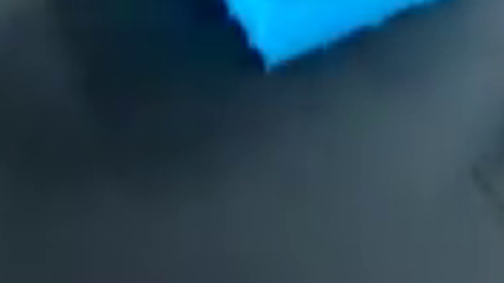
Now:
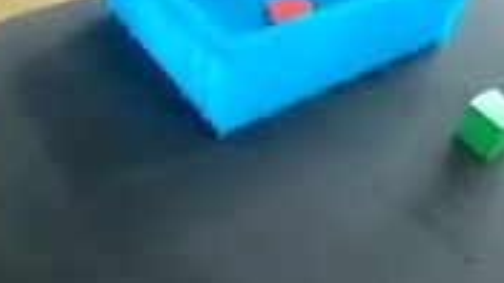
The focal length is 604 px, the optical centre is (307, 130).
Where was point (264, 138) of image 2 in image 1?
[317, 72]
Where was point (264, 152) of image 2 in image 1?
[316, 89]
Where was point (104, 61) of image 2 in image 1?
out of view
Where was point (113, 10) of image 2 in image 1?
out of view
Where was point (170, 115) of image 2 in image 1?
[216, 38]
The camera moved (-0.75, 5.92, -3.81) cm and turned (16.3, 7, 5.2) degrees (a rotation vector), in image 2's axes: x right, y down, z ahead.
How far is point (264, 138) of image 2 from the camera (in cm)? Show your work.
Match in image 1: (317, 72)
Lens distortion: small
With the camera's turn undone = (317, 72) rotated by (-16.3, -7, -5.2) degrees = (245, 248)
Shift in y = 248 - 138 = 110 px
Pixels from centre = 248 - 130 = 118 px
Depth = (focal length × move down - pixels from centre × move ahead) / shift = (604 × 5.92 - 118 × (-3.81)) / 110 = (3575.68 - (-449.58)) / 110 = 4025.26 / 110 = 36.6 cm
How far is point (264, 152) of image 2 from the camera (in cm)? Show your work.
Match in image 1: (316, 89)
Lens distortion: small
With the camera's turn undone = (316, 89) rotated by (-16.3, -7, -5.2) degrees = (245, 266)
Shift in y = 266 - 152 = 114 px
Pixels from centre = 266 - 130 = 136 px
Depth = (focal length × move down - pixels from centre × move ahead) / shift = (604 × 5.92 - 136 × (-3.81)) / 114 = (3575.68 - (-518.16)) / 114 = 4093.84 / 114 = 35.9 cm
